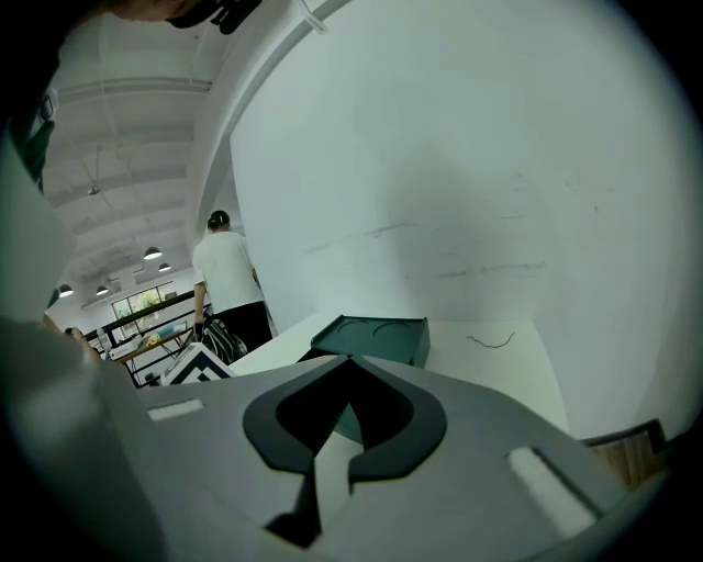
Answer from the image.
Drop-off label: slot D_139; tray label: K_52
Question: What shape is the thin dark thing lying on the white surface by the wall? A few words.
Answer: A thin, curved line

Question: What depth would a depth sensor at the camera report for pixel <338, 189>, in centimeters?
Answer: Estimated at 50.2 centimeters.

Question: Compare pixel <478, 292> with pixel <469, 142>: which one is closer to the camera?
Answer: It's pixel <469, 142>.

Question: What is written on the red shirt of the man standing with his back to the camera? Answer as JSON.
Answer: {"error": "The man's shirt is white, not red, and no writing is visible on it."}

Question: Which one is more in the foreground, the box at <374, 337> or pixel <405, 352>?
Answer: That's pixel <405, 352>.

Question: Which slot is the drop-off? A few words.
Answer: Slot D_139

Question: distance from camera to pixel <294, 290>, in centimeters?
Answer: Roughly 83.3 centimeters from the viewpoint.

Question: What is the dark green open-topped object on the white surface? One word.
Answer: Box

